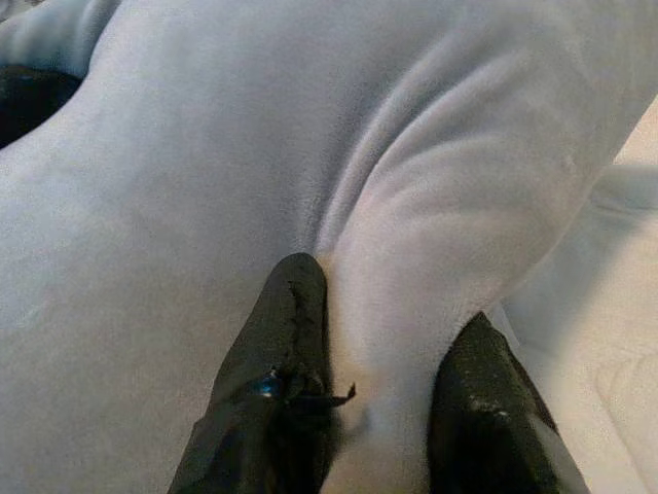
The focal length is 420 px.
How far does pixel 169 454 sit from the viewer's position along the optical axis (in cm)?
8.1

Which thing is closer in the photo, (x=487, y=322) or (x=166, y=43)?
(x=487, y=322)

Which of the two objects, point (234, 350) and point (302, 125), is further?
point (302, 125)

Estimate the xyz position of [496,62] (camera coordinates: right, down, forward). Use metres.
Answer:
(0.038, -0.041, 0.093)

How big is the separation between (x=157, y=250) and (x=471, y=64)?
8.6 centimetres

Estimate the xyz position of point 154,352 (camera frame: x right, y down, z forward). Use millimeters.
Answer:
(-37, 23, 90)

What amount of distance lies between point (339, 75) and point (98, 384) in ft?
0.292

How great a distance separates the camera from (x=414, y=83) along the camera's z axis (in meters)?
0.099

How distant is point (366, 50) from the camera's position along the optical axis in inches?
4.01

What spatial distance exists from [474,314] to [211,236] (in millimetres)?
66

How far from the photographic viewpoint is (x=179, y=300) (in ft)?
0.319

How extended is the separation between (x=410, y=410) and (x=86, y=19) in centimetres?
15.4

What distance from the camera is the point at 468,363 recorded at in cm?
6.4

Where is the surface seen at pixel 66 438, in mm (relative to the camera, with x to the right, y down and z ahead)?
(-50, 37, 80)

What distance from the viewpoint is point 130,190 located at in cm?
10.7

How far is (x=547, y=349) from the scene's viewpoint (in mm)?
241

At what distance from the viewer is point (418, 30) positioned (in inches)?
3.87

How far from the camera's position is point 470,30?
9.4cm

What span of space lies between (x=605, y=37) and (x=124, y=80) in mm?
128

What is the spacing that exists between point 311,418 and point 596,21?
0.113m

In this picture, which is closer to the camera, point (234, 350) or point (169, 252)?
point (234, 350)
